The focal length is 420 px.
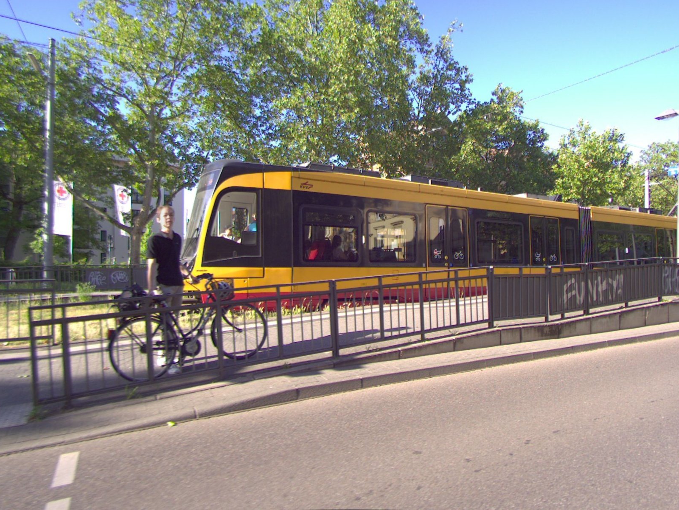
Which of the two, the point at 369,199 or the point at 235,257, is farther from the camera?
the point at 369,199

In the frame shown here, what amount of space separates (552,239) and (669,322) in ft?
16.0

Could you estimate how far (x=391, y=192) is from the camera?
1031 centimetres

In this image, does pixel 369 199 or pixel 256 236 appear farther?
pixel 369 199

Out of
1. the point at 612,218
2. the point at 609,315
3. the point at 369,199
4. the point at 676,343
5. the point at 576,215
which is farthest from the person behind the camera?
the point at 612,218

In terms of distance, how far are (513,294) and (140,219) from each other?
22.9m

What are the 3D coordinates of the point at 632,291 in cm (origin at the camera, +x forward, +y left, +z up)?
(881, -634, -76)

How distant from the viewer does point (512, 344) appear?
6468 millimetres

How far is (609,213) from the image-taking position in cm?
1504

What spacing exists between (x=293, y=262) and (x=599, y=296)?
20.6ft

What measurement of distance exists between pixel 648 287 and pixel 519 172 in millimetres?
29934

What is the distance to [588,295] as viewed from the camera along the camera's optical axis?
803cm

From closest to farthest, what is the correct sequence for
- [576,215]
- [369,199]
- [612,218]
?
[369,199]
[576,215]
[612,218]

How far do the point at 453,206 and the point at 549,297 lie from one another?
14.7 feet

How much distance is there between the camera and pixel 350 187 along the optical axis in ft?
32.0

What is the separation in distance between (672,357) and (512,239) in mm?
6369

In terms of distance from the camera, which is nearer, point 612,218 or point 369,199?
point 369,199

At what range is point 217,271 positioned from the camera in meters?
8.37

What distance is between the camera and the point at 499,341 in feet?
21.5

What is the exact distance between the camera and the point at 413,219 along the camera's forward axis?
34.8 ft

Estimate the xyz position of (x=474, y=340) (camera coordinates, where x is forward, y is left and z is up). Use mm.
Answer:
(6310, -2070, -1254)

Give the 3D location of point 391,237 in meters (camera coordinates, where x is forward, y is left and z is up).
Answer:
(11.21, -1.41, 0.45)

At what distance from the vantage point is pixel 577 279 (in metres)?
7.86
